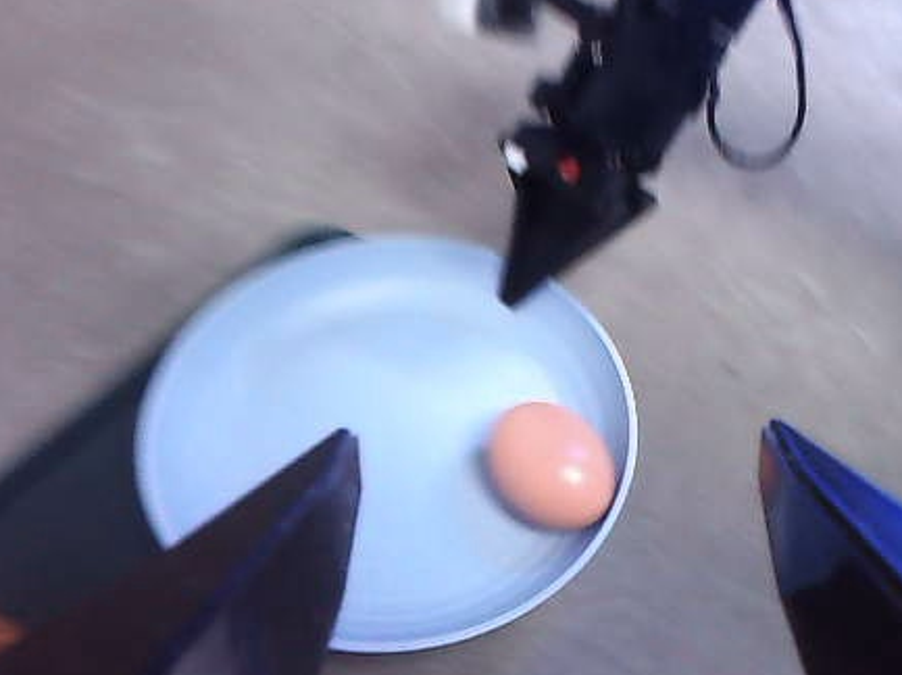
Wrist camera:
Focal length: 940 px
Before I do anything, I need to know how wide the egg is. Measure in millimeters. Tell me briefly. Just about 54 mm.
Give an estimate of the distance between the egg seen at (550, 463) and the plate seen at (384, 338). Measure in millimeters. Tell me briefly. About 122 mm, straight-line.
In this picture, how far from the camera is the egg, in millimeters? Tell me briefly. Looks like 400 mm.
